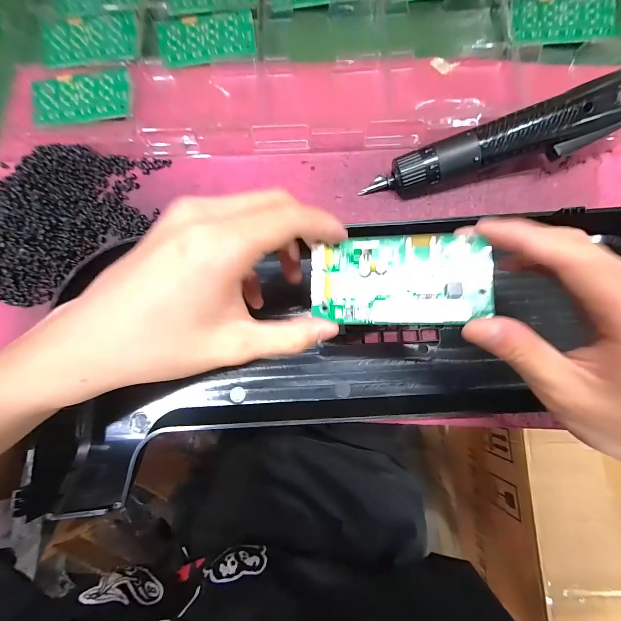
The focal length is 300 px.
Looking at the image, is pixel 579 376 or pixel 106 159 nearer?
pixel 579 376

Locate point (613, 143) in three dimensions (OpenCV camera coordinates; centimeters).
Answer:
(27.0, -14.9, 27.0)

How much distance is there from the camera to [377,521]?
345 mm

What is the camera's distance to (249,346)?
0.147 m

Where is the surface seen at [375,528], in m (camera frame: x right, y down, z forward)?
(0.073, 0.243, 0.337)

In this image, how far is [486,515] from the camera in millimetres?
554

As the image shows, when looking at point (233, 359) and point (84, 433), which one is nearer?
point (233, 359)

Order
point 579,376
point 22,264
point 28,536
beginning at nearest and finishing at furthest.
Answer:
point 579,376
point 22,264
point 28,536

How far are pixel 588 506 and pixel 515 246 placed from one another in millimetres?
525

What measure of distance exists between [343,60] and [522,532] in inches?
26.19

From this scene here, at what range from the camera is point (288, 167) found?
0.274 m

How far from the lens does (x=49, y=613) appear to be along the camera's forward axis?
0.673ft

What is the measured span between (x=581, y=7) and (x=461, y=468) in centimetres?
71.8

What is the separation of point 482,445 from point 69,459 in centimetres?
62.0

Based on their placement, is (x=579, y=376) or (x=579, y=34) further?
(x=579, y=34)

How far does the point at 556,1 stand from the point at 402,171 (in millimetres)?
251

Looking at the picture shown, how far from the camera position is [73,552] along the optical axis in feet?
2.554

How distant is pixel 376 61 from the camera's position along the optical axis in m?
0.288

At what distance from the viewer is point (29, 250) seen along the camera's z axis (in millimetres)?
248

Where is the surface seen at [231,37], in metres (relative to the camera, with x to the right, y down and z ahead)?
(-0.077, -0.264, 0.293)

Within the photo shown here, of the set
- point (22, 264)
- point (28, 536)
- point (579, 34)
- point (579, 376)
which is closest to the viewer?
point (579, 376)

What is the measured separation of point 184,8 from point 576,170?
0.406 metres

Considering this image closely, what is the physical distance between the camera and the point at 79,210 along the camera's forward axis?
264 mm
